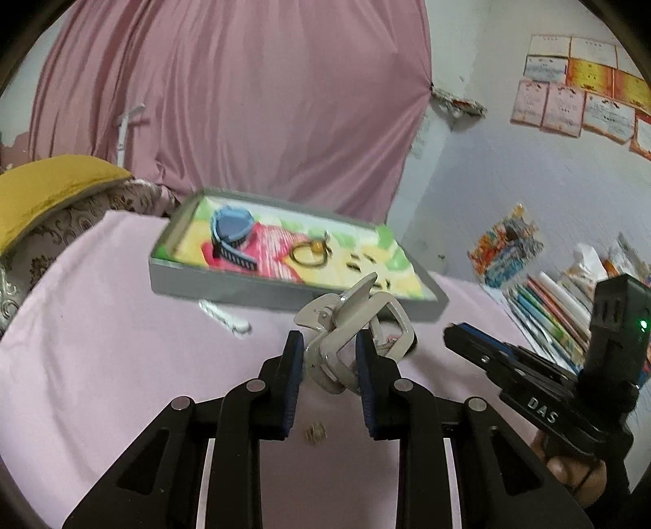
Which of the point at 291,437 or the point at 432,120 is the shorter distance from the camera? point at 291,437
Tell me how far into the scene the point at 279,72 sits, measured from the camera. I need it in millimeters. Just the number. 868
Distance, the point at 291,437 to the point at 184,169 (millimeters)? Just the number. 1308
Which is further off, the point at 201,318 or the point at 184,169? point at 184,169
